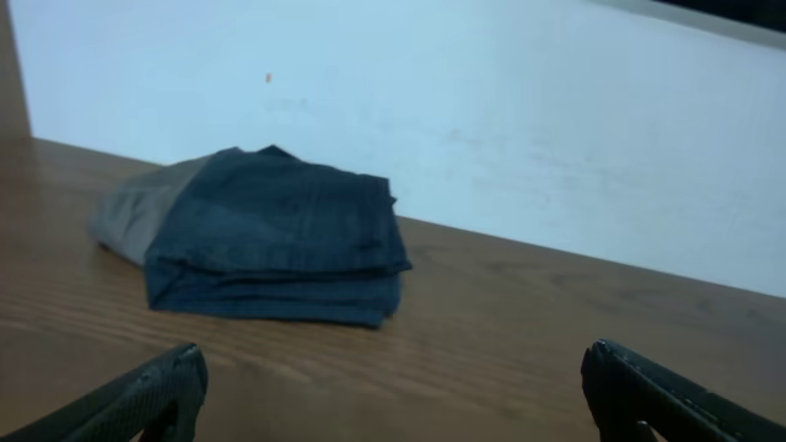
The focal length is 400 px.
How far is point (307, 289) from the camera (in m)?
0.381
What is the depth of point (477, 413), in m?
0.334
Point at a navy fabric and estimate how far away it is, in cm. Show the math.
Pixel: (276, 247)
Edges: (162, 225), (402, 242)
Span in pixels = √((402 − 162)² + (242 − 225)²) = 241 px
Actual span ≈ 24.5 cm
Distance = focal length × actual span ÷ span in pixels = 400 × 24.5 ÷ 241 = 40.7 cm
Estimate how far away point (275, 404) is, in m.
0.298
